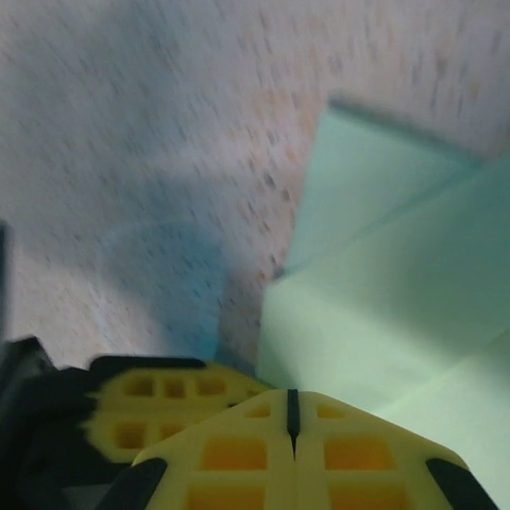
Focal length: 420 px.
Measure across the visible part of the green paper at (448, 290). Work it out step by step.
True span ≈ 3.6 cm
Endpoints: (405, 213), (480, 348)
Span in pixels = √((480 − 405)² + (348 − 213)²) = 154 px
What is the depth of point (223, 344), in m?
0.17
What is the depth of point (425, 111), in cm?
9.1
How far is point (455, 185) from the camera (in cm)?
9.0
